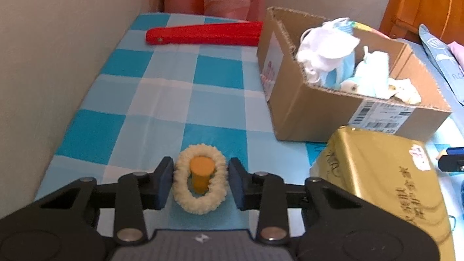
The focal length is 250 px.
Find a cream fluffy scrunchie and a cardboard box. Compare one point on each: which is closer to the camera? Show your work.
Cream fluffy scrunchie: pixel (207, 203), depth ~ 13.7 cm
Cardboard box: pixel (305, 111), depth ~ 17.9 cm
Compare the depths: 13.7 < 17.9
Closer to the camera: cream fluffy scrunchie
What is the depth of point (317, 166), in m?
0.170
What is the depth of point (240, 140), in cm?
21.0
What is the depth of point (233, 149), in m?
0.202
